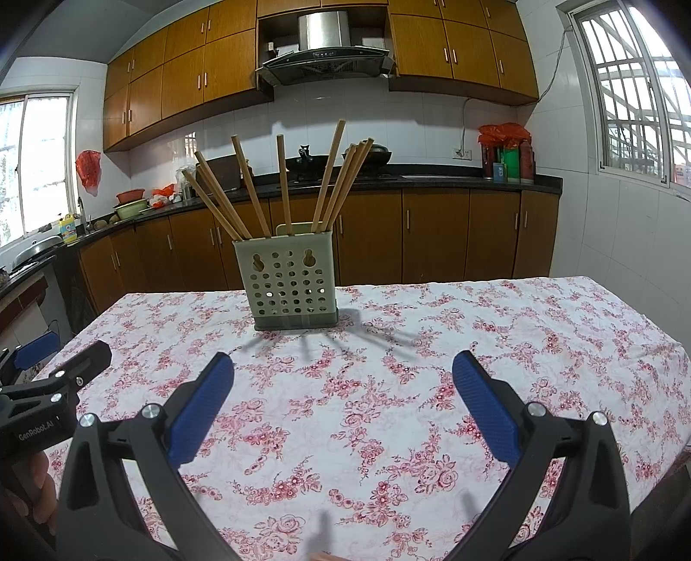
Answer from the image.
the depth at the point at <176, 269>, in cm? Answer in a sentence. From the lens, the point at <176, 269> is about 163.4 cm away.
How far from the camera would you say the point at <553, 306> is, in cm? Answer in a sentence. From the viewpoint of this photo, the point at <553, 306> is 38.3 cm away.
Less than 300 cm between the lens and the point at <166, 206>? Yes
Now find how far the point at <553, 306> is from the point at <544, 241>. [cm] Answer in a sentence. The Euclidean distance from the point at <544, 241> to the point at <553, 306> measures 151.2 cm.
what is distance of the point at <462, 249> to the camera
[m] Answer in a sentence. The distance from the camera to the point at <462, 249> is 1.523 m.
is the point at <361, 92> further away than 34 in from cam Yes
